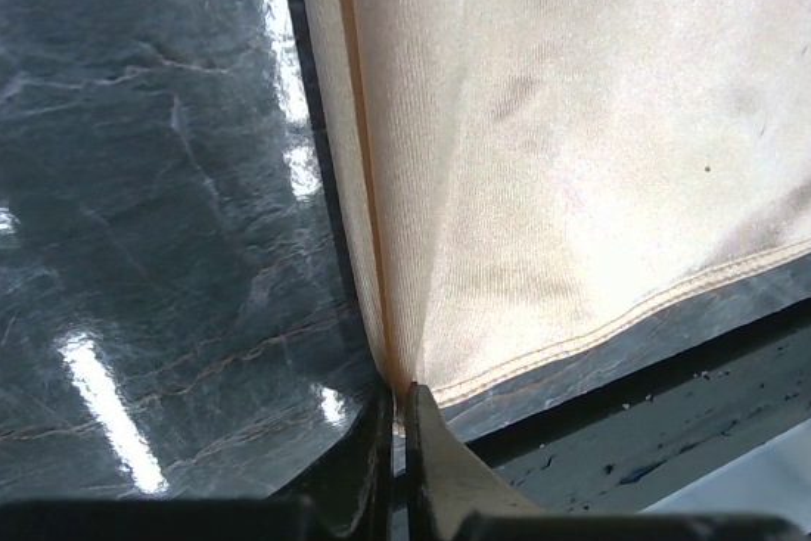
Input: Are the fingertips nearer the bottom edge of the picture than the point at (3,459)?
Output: no
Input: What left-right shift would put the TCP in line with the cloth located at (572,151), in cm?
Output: right: 3.8 cm
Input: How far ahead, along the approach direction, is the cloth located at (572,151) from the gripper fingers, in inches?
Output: about 1.1 in
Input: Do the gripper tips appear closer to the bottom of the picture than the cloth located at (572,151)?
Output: yes
